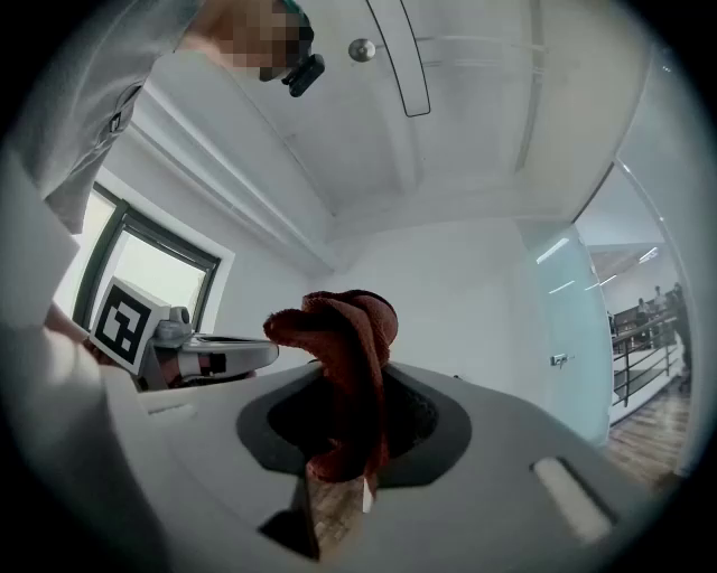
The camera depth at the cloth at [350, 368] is 8.9 centimetres.
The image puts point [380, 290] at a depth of 176.0 centimetres.
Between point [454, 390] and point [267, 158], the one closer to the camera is point [454, 390].
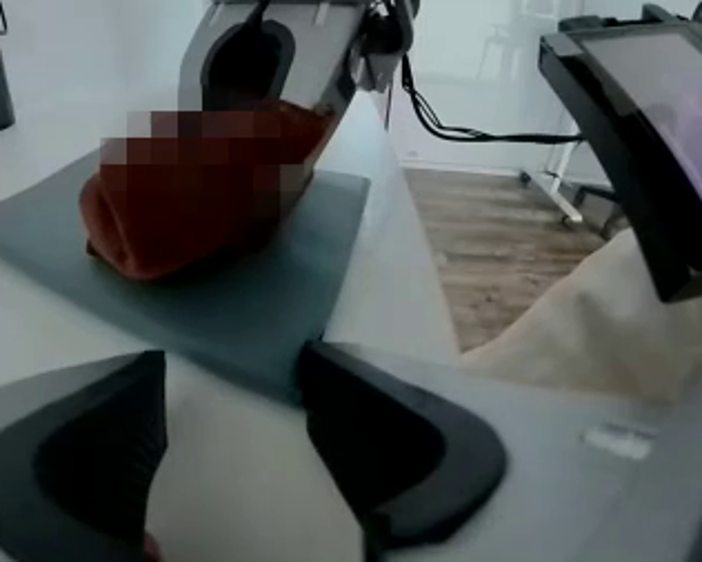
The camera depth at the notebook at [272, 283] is 14.8 centimetres.
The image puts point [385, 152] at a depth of 30.0 centimetres.
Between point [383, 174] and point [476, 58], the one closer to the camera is point [383, 174].
